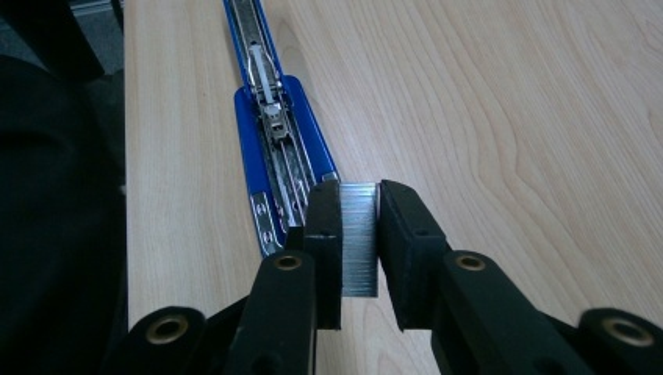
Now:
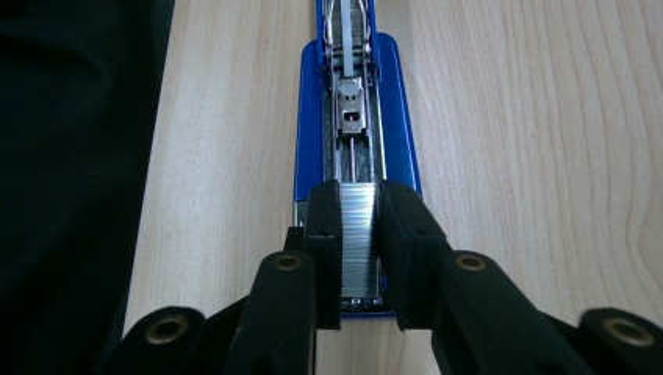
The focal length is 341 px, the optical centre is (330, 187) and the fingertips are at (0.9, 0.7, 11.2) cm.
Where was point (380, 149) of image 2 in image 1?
[302, 146]
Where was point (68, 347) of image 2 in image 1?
out of view
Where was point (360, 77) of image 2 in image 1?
[278, 102]
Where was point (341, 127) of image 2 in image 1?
[272, 135]
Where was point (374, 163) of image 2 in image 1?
[300, 155]
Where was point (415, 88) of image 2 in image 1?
[318, 107]
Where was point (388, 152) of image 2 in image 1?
[308, 148]
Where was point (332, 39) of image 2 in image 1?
[254, 82]
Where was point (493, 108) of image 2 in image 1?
[373, 111]
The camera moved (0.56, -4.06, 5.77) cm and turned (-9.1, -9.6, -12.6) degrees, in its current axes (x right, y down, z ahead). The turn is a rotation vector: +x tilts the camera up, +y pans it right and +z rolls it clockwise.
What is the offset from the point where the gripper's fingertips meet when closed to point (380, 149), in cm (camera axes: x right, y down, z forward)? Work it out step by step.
Match in image 1: (302, 146)
Lens distortion: small
Corrected for the turn = (302, 146) rotated by (9.1, 9.6, 12.6) degrees = (375, 91)
Parallax in y = 91 - 149 = -58 px
Pixels from centre = 91 - 187 = -96 px
Depth = (focal length * move down - pixels from centre * move ahead) / parallax = (341 * (-4.06) - (-96) * 5.77) / (-58) = (-1384.46 - (-553.92)) / (-58) = -830.54 / (-58) = 14.3 cm
Right of the camera = (x - centre x) * depth / focal length = (380 - 330) * 14.3 / 341 = 2.1 cm
Down from the camera = (y - centre y) * depth / focal length = (149 - 187) * 14.3 / 341 = -1.6 cm
Offset = (right, down, depth) - fingertips = (2.1, -1.6, 14.3) - (0.9, 0.7, 11.2) = (1.2, -2.3, 3.1) cm
Would closing now pinch that exact spot? no
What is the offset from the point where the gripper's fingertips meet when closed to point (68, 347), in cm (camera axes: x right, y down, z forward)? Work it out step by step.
Match in image 1: out of view, so can't triangulate
Depth by eye: about 20.1 cm
Right of the camera: about -15.7 cm
Down from the camera: about 9.6 cm
Offset = (right, down, depth) - fingertips = (-15.7, 9.6, 20.1) - (0.9, 0.7, 11.2) = (-16.6, 8.9, 8.9) cm
Would closing now pinch that exact spot? no
